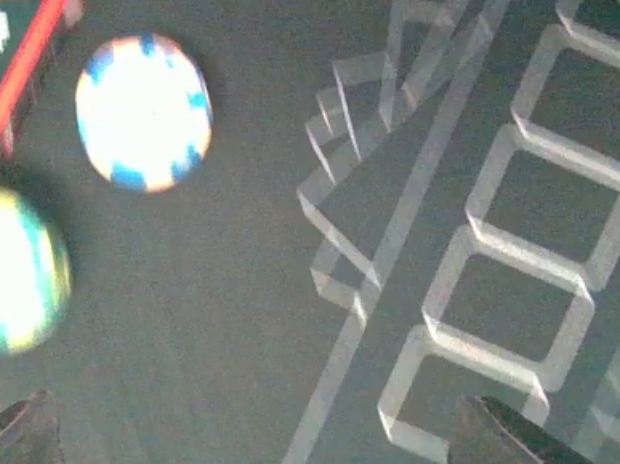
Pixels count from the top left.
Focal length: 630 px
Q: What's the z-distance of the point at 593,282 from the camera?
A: 21.3 cm.
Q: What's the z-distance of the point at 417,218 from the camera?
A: 20.5 cm.
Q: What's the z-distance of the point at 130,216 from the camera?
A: 19.4 cm.
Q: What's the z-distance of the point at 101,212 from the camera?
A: 19.3 cm.
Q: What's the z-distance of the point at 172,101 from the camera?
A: 18.2 cm.
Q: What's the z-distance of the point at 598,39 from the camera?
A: 20.7 cm.
